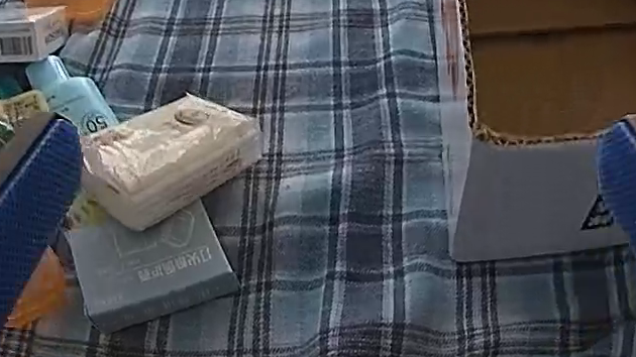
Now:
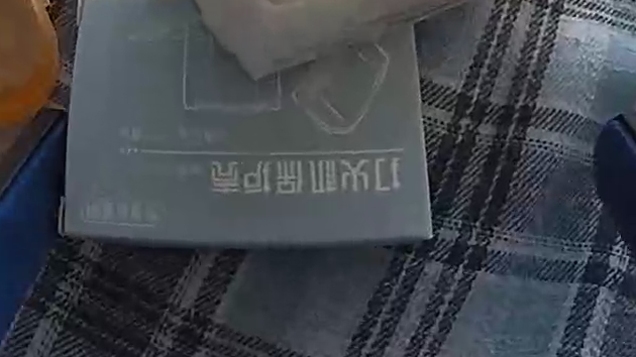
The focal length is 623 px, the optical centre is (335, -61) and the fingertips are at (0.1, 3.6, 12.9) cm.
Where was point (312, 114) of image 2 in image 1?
[169, 242]
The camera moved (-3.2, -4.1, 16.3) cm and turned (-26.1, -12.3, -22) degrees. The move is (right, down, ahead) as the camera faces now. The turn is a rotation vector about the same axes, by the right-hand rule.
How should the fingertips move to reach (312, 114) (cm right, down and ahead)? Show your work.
Match in image 1: (169, 242)
Lens distortion: too large to triangulate
Estimated depth: about 10.1 cm
Right of the camera = (x - centre x) * depth / focal length = (312 - 335) * 10.1 / 623 = -0.4 cm
Down from the camera = (y - centre y) * depth / focal length = (114 - (-61)) * 10.1 / 623 = 2.8 cm
From the fingertips = (right, down, depth) - fingertips = (-0.4, 2.8, 10.1) - (0.1, 3.6, 12.9) = (-0.5, -0.8, -2.8) cm
Between the fingers? maybe
